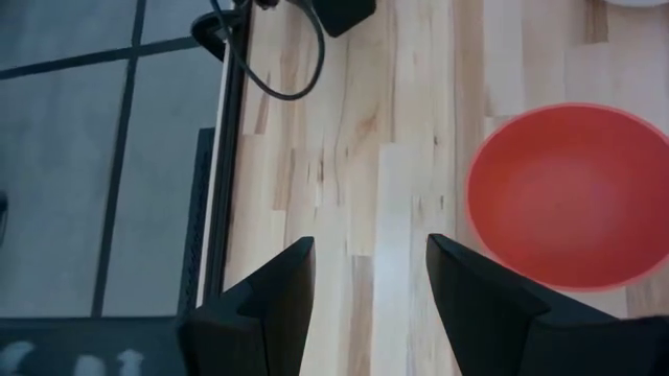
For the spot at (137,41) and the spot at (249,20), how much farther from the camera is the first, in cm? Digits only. 137.4
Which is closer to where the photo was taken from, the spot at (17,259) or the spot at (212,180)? spot at (212,180)
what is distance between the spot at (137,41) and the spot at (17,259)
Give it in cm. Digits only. 145.8
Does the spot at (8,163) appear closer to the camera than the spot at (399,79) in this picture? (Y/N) N.
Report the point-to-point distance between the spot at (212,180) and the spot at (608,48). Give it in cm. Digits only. 54.0
